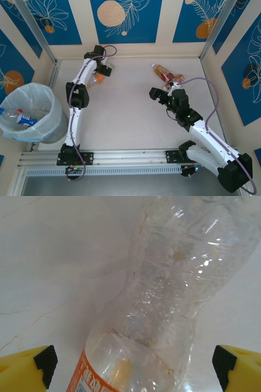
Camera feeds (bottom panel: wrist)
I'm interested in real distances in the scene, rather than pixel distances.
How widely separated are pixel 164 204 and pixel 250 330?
13.1cm

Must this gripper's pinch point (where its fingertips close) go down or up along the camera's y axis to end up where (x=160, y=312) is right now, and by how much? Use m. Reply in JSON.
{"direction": "up", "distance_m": 0.019}

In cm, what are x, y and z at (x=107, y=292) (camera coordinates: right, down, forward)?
(-2.2, -0.1, 15.2)

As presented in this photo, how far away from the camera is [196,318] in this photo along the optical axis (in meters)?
0.14

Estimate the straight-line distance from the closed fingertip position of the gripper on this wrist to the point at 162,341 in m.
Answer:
0.05

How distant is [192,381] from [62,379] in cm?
13.2

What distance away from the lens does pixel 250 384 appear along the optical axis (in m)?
0.07

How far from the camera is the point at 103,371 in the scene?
89 mm

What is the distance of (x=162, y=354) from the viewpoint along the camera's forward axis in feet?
0.46

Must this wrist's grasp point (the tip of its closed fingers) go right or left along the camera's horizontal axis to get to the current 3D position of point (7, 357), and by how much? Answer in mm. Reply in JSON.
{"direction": "left", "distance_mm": 61}

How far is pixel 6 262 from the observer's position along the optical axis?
6.52 inches

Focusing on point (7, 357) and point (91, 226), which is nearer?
point (7, 357)

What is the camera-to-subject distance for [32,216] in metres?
0.16

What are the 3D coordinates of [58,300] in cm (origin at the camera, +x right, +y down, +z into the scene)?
(-7.2, 0.7, 16.0)

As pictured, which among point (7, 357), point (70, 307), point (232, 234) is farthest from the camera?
point (70, 307)

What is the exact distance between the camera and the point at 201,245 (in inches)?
5.31

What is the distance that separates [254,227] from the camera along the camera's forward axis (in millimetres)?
128

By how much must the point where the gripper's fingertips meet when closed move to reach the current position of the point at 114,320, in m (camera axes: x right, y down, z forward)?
(-0.017, -0.011, 0.053)

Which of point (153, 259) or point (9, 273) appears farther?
point (9, 273)

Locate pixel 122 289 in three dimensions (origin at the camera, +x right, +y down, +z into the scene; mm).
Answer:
(-8, -4, 149)

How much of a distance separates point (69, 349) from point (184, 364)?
11.4cm

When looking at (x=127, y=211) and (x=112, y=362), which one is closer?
(x=112, y=362)

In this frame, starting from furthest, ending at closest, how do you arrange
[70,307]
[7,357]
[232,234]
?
[70,307] > [232,234] > [7,357]

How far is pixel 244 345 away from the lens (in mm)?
137

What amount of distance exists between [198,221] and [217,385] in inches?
5.77

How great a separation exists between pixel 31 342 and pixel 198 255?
0.19 metres

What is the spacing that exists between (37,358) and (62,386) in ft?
0.38
